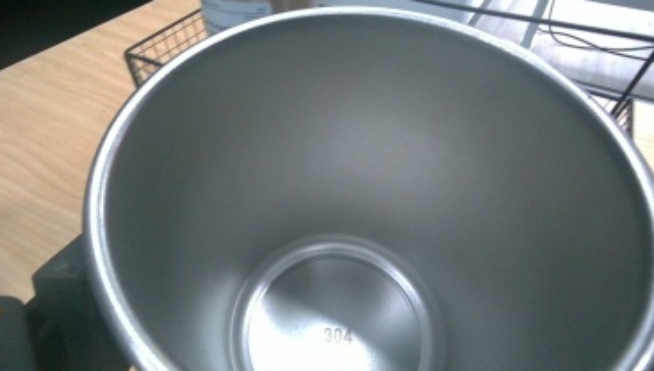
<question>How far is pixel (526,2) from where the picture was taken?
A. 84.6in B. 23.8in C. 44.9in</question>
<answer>A</answer>
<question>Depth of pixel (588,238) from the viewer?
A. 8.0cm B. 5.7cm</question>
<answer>A</answer>
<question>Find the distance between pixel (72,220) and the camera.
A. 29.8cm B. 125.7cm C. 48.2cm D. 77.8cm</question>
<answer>A</answer>
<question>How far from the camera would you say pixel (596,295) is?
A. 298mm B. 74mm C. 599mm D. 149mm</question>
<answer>B</answer>
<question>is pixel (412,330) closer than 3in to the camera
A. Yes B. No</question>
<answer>B</answer>
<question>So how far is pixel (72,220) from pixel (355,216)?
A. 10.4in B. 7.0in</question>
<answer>A</answer>
